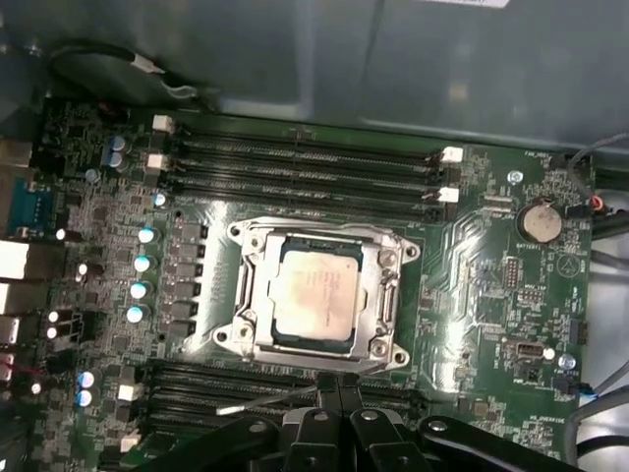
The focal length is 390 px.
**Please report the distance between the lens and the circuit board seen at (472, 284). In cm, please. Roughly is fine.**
about 21 centimeters

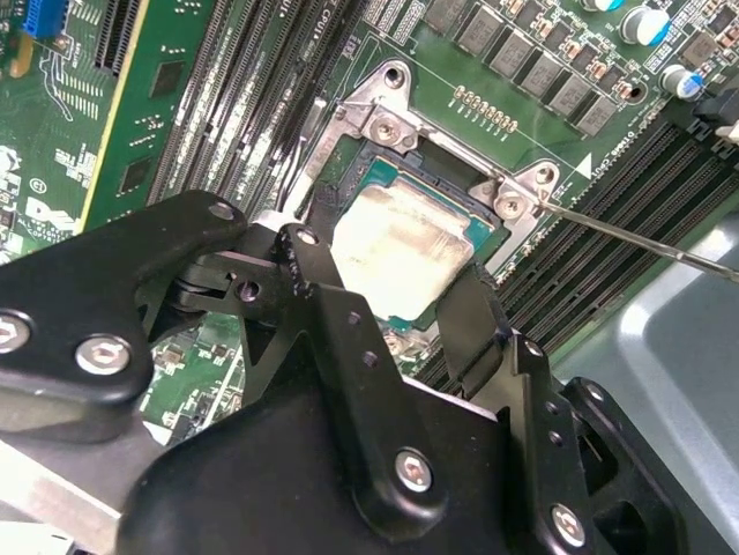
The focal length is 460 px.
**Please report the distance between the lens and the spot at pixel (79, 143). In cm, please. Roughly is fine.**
about 14 centimeters

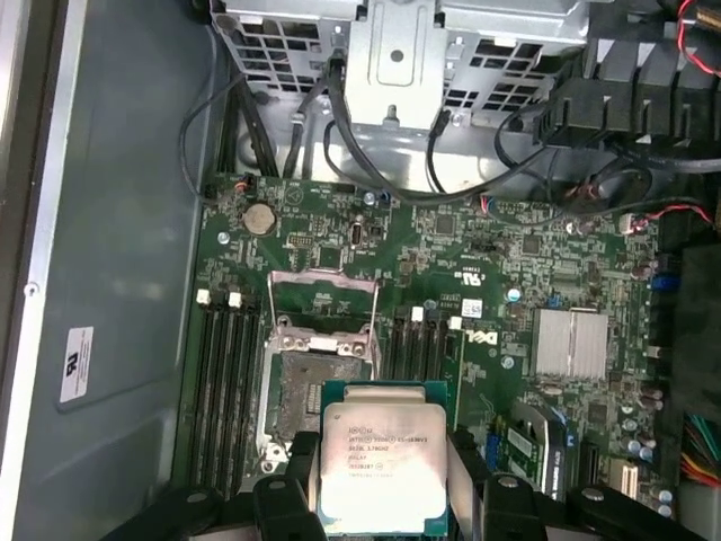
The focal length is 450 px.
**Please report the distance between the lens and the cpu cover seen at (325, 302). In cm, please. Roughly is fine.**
about 30 centimeters

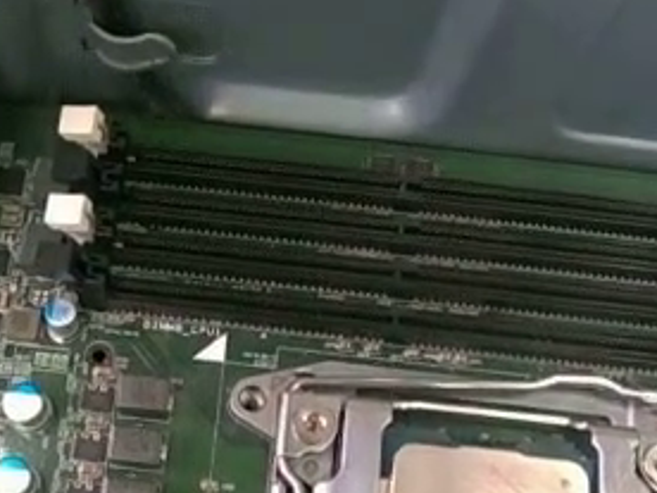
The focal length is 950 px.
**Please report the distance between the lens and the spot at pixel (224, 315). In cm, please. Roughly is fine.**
about 19 centimeters

